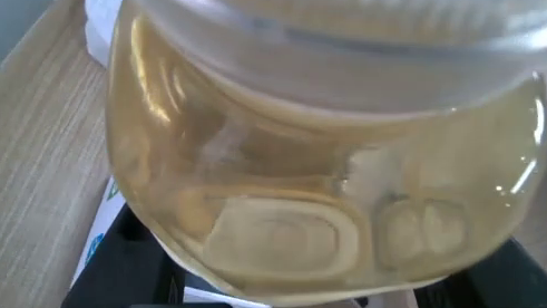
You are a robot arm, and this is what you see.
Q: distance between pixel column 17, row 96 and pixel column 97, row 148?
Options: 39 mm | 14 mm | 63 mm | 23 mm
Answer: 63 mm
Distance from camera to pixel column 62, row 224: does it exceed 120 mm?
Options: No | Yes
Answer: Yes
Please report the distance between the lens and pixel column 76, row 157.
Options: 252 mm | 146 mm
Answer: 252 mm
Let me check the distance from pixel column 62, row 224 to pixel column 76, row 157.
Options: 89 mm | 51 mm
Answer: 51 mm
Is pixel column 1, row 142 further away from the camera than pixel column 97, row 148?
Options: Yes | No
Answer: No
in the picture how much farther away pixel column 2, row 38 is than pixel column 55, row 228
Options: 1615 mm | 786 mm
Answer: 786 mm
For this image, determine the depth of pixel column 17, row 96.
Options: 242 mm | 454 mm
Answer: 242 mm
